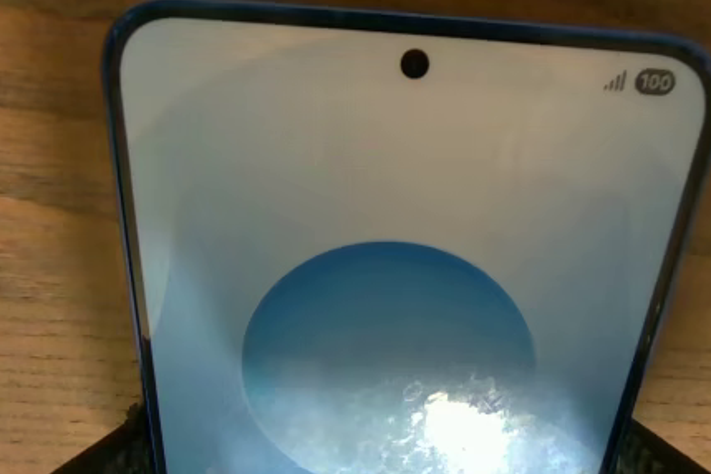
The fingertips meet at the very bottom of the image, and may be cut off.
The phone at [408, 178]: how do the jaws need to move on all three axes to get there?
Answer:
right 0.2in, up 2.0in and back 0.1in
